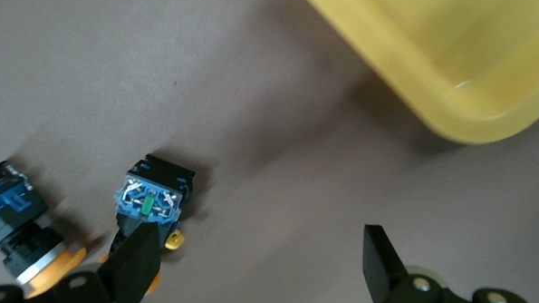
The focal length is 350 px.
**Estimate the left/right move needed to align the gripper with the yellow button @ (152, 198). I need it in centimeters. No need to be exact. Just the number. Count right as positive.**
-6

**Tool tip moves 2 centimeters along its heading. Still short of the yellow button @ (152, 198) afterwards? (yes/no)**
Yes.

